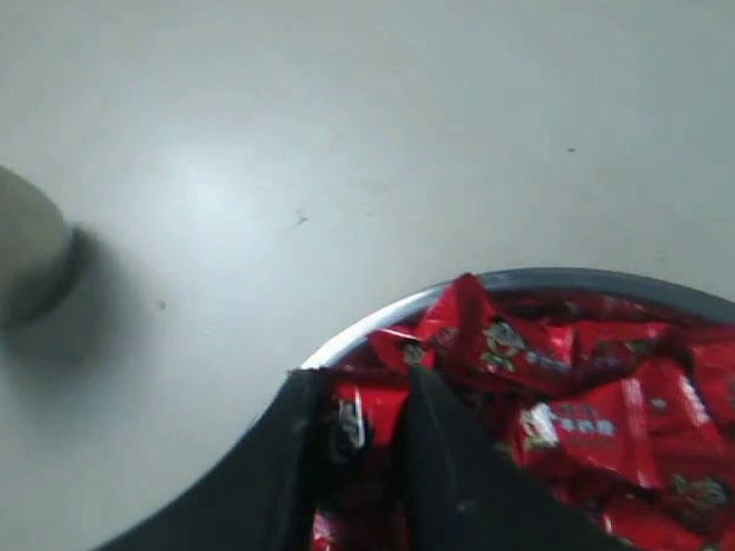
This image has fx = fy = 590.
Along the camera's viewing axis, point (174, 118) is 32 cm out.
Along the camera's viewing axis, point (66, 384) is 27 cm out.
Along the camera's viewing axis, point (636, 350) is 18 cm out.
